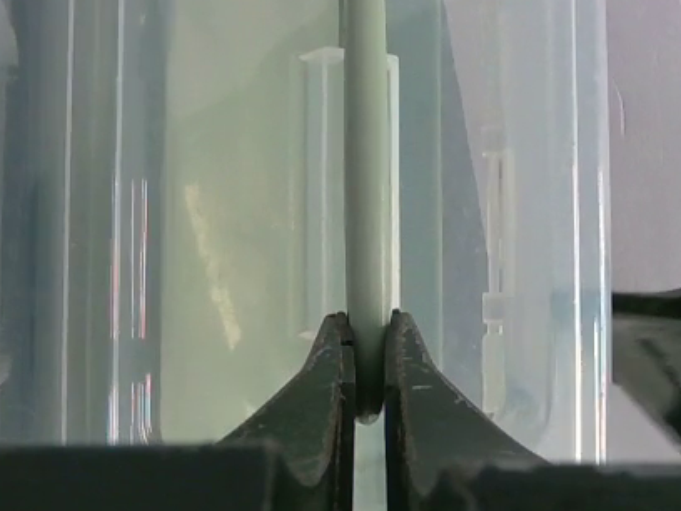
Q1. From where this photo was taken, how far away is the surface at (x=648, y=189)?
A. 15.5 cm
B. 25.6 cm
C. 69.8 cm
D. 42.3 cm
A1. C

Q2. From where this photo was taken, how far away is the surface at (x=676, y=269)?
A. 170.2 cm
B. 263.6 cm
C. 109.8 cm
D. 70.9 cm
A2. D

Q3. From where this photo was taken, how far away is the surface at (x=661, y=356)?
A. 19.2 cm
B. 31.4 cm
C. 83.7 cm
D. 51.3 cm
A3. B

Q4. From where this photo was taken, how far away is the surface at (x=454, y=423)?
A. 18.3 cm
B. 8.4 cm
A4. B

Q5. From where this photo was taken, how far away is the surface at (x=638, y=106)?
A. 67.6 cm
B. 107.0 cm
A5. A

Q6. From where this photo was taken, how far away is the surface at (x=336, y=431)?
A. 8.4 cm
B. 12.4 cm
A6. A

